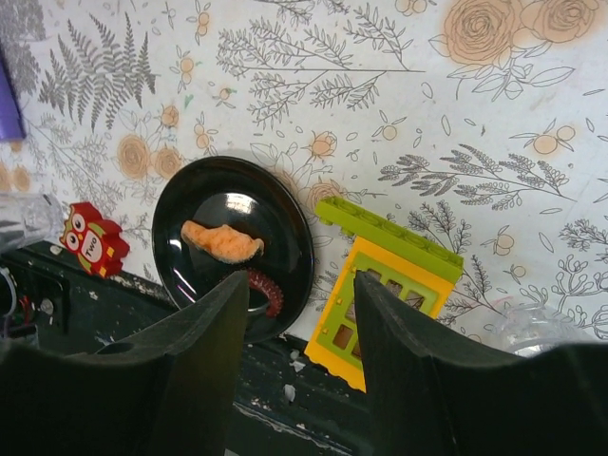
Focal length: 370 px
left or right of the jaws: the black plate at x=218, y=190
Left.

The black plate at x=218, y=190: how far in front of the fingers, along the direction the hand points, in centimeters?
13.1 centimeters.

